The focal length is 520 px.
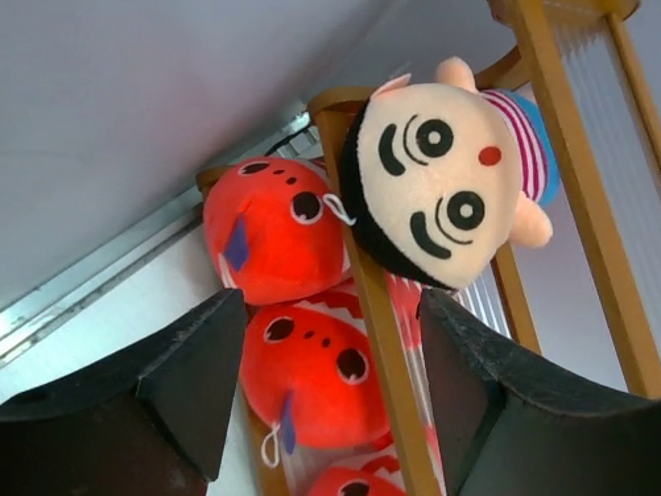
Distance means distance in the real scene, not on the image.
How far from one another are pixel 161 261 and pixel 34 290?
92mm

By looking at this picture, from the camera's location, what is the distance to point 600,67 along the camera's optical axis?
285 mm

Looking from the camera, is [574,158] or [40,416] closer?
[40,416]

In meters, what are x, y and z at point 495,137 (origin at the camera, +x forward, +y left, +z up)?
(0.276, -0.090, 0.060)

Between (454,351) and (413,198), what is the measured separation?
183mm

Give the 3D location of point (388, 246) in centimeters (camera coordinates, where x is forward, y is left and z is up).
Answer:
(29.2, -3.3, 0.1)

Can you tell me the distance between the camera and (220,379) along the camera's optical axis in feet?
0.406

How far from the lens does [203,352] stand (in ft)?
0.362

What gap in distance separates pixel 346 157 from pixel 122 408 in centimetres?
24.2

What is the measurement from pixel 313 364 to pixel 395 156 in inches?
5.88

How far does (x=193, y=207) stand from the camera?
45.7 centimetres

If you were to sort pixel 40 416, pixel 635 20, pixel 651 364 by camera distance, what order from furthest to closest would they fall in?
pixel 635 20
pixel 651 364
pixel 40 416

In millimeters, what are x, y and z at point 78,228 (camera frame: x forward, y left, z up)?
(331, 159, 12)

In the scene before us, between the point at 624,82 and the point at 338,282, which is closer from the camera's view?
the point at 624,82

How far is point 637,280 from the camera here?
24.5 cm

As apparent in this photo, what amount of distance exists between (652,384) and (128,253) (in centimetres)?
36.9

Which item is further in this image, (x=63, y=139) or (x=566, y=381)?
(x=63, y=139)

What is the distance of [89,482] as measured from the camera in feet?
0.211

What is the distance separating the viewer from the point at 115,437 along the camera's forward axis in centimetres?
7.1

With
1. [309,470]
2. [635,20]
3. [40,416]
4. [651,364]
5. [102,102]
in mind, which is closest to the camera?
[40,416]

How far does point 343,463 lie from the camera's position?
1.283 ft

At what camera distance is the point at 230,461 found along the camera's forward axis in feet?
1.345

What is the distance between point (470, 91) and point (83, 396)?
0.287 m
